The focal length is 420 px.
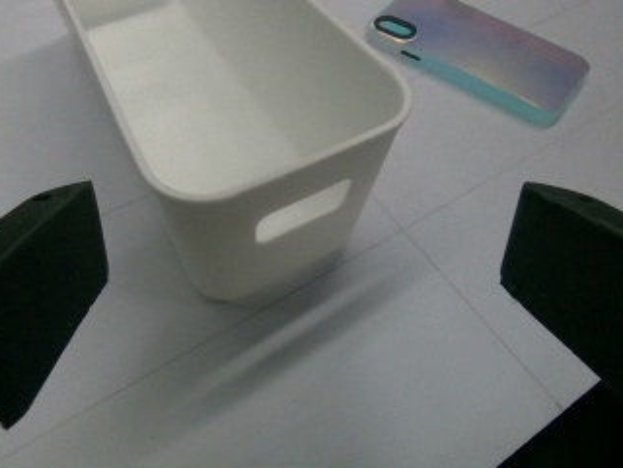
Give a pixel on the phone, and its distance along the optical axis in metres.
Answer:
(485, 53), 0.308 metres

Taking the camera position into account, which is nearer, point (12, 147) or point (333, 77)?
point (333, 77)

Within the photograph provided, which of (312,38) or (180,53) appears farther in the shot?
(180,53)

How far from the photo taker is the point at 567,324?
8.2cm

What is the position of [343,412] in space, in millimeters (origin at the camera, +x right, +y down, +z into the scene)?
(13, 77, 183)

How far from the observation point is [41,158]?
0.792 ft

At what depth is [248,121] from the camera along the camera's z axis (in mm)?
266

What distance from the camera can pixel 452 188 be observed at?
254 mm

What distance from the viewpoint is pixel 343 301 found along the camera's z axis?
210 millimetres

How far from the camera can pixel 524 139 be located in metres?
0.278

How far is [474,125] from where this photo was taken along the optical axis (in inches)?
11.08

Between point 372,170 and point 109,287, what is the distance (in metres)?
0.140

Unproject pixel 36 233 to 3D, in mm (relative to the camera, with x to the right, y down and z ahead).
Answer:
(-46, 0, 67)

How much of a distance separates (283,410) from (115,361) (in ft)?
0.259

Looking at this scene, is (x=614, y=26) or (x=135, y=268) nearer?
(x=135, y=268)

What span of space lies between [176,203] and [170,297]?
9.5cm

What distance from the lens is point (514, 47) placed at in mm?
313

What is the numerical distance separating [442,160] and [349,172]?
13.2 cm
